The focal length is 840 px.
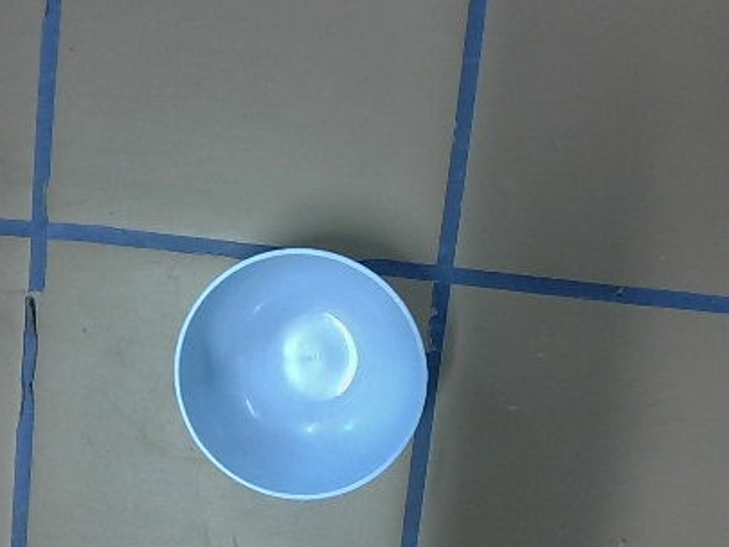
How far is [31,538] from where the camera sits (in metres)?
0.541

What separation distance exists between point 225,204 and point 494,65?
171 millimetres

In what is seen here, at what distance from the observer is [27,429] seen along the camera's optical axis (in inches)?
20.73

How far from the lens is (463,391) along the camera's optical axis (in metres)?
0.505

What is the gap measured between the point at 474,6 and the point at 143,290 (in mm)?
252

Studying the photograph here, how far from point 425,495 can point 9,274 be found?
28.8cm

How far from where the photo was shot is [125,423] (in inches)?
20.60

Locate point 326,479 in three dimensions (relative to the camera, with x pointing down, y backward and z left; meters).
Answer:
(0.115, -0.463, 0.021)

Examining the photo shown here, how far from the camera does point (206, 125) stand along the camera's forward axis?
485 mm

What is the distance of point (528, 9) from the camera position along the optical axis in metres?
0.462

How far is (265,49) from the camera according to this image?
18.68 inches

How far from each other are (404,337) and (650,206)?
159mm

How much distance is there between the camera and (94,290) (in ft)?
1.669

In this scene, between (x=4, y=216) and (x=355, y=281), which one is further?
(x=4, y=216)

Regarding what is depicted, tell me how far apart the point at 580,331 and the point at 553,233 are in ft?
0.200

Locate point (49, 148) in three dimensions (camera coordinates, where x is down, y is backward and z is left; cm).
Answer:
(-7.3, -49.4, 18.4)

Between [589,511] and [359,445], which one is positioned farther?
[589,511]

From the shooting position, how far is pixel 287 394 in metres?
0.496

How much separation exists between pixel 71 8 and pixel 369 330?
24.7cm

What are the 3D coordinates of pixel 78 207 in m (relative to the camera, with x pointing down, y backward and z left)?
(-0.039, -0.499, 0.169)

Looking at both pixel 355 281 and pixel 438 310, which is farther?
pixel 438 310
